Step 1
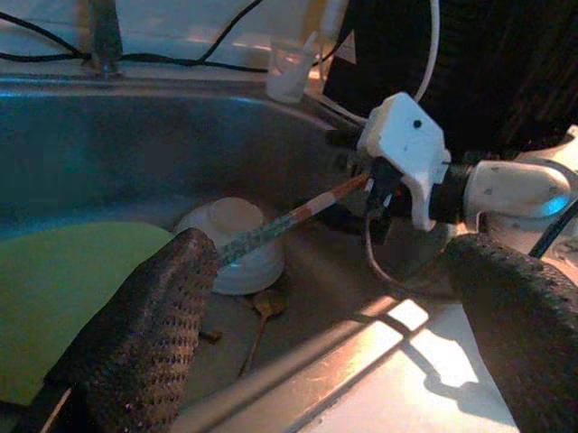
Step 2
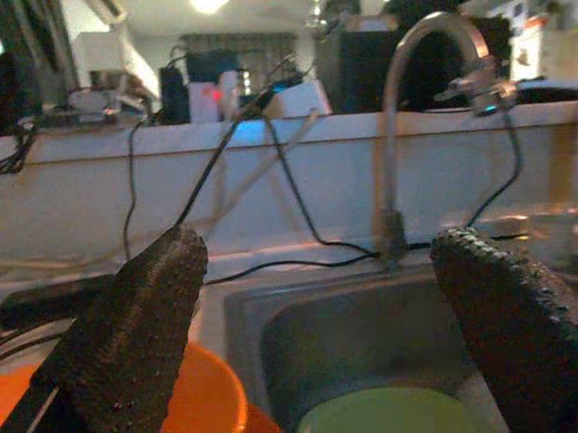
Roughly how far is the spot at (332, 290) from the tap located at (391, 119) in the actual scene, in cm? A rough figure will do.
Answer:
25 centimeters
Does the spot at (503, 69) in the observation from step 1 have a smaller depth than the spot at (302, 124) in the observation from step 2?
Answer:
Yep
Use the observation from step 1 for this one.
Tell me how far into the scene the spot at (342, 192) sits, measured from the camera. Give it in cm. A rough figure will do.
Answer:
28 centimeters
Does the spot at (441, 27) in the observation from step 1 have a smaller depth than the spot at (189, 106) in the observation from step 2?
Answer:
Yep
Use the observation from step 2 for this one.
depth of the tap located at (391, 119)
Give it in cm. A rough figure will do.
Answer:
51 centimeters
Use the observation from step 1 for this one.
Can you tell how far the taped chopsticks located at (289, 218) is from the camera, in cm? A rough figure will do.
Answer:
24 centimeters
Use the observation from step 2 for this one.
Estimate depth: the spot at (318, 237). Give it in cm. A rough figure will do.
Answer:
57 centimeters
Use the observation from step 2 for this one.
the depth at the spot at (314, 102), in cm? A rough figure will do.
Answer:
51 centimeters
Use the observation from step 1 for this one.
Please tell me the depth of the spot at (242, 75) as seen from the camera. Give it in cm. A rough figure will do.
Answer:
56 centimeters
